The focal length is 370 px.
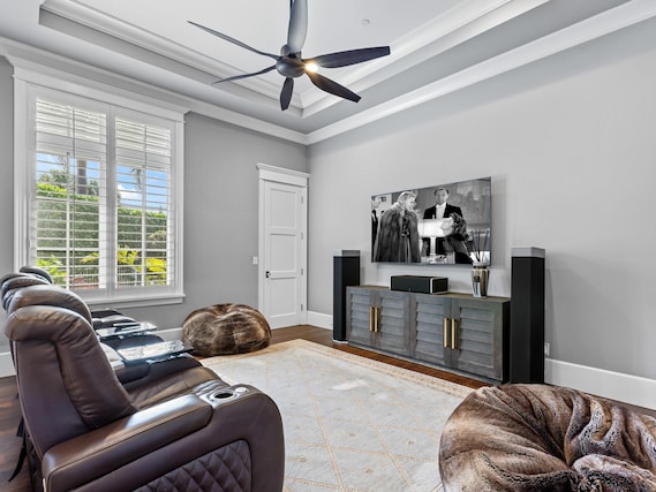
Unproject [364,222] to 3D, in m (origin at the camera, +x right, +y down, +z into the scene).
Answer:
(0.54, -0.34, 5.36)

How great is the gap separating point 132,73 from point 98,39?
0.55 metres

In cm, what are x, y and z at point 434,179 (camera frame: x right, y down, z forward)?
(131, -83, 454)

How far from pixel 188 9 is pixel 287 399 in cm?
363

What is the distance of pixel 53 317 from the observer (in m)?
1.17

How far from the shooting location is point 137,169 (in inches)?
175

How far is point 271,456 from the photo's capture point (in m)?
1.49

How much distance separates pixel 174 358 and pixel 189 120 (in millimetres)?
3589

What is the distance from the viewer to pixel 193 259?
4930mm

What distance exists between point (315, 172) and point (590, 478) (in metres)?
5.42

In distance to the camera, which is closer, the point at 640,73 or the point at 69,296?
the point at 69,296

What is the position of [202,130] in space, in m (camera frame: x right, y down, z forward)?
(-1.71, -1.57, 5.03)

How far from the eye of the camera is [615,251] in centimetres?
314

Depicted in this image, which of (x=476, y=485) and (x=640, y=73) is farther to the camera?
(x=640, y=73)

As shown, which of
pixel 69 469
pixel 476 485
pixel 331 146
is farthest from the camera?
pixel 331 146

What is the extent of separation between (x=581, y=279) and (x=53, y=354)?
151 inches

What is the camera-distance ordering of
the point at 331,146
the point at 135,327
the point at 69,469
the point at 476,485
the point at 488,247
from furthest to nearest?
the point at 331,146, the point at 488,247, the point at 135,327, the point at 476,485, the point at 69,469

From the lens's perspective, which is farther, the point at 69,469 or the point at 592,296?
the point at 592,296

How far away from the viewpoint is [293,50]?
294 cm

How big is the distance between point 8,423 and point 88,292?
1.65m

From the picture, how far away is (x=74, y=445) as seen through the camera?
117 cm

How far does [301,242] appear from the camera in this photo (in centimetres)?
617

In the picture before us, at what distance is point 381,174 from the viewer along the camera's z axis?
5.16 metres
